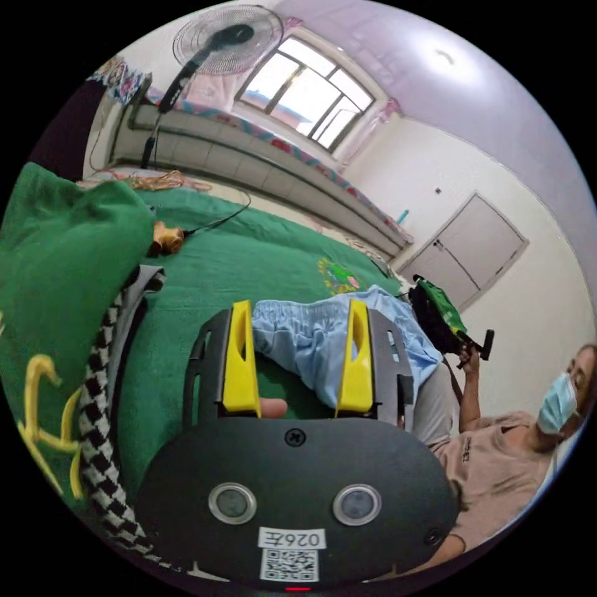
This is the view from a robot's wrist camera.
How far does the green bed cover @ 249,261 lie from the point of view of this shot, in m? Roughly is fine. 0.5 m.
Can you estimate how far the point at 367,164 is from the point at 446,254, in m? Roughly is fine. 2.8 m.
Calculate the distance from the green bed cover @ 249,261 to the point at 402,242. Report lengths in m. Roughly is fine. 3.2 m.
